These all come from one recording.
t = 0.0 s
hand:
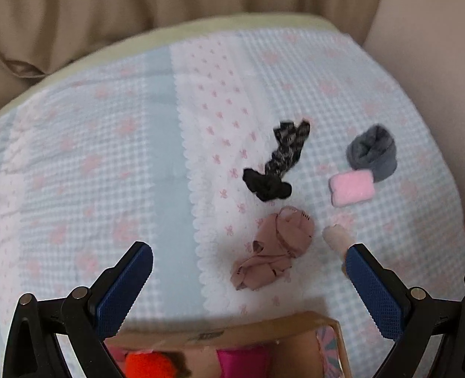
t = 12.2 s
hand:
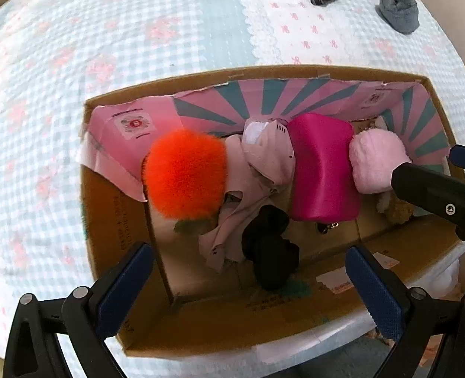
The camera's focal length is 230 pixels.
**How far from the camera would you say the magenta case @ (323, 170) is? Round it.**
It's roughly 17 cm from the lens.

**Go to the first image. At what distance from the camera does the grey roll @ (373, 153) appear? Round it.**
31 cm.

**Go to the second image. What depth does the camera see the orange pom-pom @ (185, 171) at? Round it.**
About 16 cm from the camera.

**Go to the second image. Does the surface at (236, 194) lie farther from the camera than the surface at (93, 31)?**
No.

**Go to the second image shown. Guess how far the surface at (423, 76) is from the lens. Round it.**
It's 14 cm away.

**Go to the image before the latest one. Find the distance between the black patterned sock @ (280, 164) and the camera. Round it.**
That's 34 cm.

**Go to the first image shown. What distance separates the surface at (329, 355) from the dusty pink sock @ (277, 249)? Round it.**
Approximately 16 cm.

